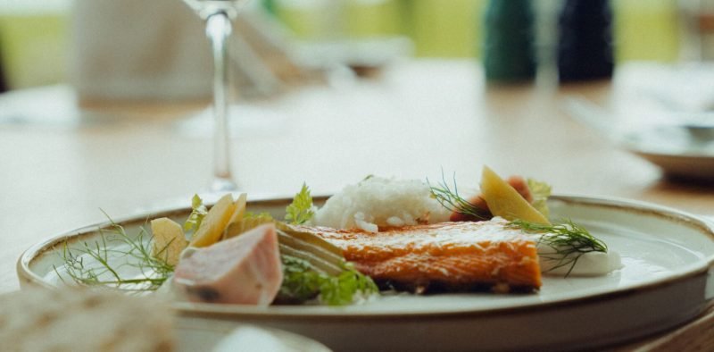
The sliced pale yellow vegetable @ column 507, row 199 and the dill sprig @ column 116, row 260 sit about 0.154 meters from each other.
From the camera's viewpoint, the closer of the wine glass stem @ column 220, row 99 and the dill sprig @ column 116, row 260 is the dill sprig.
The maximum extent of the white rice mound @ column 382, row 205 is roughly 0.053 meters.
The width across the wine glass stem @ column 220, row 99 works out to 0.008 meters.
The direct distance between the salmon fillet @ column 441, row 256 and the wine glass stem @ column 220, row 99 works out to 0.306 meters.
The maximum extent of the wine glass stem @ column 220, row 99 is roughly 0.096 meters.
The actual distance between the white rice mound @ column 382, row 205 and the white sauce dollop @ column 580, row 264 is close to 0.085 meters.
